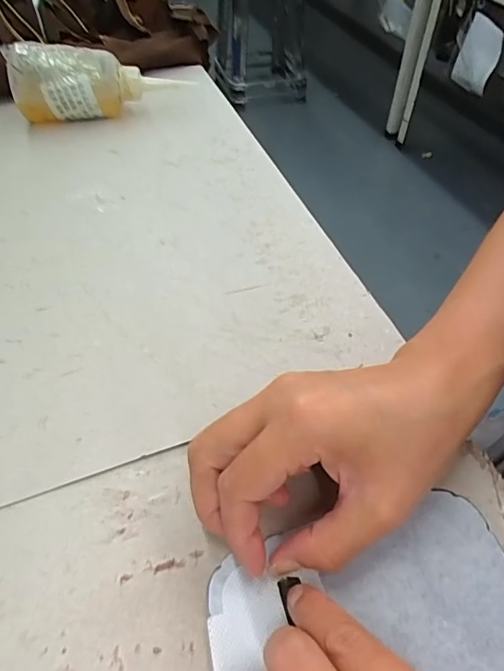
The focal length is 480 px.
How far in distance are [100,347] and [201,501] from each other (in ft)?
0.409

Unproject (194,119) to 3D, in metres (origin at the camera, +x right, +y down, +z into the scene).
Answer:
(-0.056, -0.212, 0.475)

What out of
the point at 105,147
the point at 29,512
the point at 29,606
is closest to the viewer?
the point at 29,606

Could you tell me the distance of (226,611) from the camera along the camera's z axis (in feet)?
0.671

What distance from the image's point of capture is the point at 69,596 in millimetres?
210

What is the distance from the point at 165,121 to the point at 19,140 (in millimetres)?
138

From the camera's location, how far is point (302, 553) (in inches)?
7.95

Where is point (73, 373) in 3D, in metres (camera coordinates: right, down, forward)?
(-0.103, 0.022, 0.282)

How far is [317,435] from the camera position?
0.187 metres

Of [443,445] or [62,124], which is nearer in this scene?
[443,445]

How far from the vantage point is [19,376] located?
28.2 centimetres

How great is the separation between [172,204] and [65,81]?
0.559ft

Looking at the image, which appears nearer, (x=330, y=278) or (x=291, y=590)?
(x=291, y=590)

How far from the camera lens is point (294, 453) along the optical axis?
188 millimetres

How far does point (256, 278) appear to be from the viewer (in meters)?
0.331

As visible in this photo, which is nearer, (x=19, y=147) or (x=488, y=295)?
(x=488, y=295)

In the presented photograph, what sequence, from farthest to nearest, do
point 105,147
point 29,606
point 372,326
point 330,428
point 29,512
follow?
point 105,147, point 372,326, point 29,512, point 29,606, point 330,428

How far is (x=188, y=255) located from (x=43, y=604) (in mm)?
224

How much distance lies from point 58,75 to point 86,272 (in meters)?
0.223

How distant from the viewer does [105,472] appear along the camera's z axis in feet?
0.805

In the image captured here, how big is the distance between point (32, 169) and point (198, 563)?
1.190 ft

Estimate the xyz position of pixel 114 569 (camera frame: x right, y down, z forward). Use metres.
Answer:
(-0.061, 0.105, 0.218)

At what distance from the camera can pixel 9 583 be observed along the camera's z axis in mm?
213
